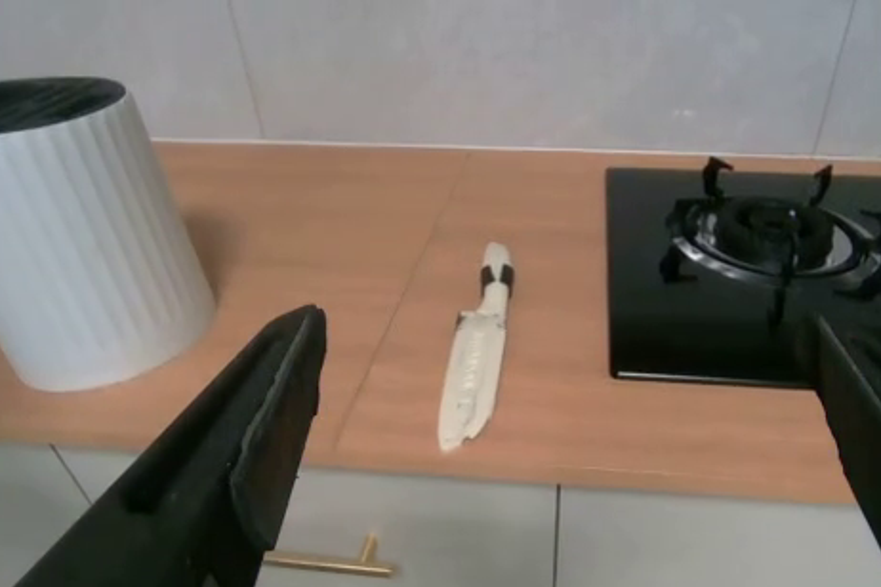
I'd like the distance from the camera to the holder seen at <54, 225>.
Around 41.2 centimeters.
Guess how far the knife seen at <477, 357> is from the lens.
Around 44.8 centimeters.
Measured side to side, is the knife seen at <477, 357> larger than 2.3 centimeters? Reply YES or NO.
YES.
